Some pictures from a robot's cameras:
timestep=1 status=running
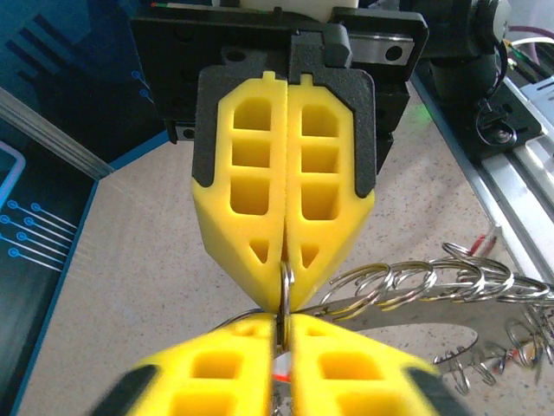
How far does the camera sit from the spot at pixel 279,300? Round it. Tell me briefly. 9 cm.
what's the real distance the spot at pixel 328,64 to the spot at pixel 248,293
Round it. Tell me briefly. 7 cm or so.
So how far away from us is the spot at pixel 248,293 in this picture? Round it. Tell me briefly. It's 10 cm away.
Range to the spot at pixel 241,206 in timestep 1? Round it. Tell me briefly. Roughly 10 cm from the viewpoint.
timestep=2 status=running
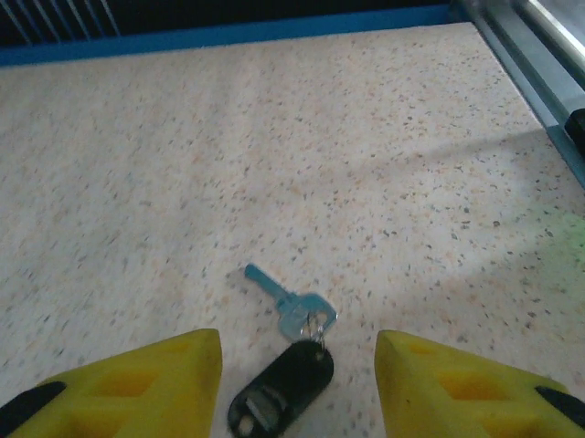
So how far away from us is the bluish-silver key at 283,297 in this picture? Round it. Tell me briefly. Somewhere near 17 cm.
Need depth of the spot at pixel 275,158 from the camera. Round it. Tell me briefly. About 23 cm.
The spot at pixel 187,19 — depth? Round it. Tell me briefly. 39 cm or so.
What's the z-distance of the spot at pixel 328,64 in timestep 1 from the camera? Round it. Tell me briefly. I'd say 10 cm.
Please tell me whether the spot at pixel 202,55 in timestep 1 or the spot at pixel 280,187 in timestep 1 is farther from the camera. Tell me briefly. Probably the spot at pixel 202,55 in timestep 1.
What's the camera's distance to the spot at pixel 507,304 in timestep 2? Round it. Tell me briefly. Maybe 16 cm.
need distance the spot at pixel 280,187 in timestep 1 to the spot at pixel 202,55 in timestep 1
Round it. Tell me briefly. The distance is about 6 cm.
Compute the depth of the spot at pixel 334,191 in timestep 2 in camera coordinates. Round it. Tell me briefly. Looks like 21 cm.
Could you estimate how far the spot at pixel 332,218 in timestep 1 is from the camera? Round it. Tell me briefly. It's roughly 10 cm from the lens.
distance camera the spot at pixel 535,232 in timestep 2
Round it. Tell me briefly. Close to 18 cm.
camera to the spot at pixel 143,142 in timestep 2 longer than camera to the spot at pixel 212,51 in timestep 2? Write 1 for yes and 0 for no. 0
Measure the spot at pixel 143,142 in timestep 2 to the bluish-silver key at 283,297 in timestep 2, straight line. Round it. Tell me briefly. Around 17 cm, point to point.
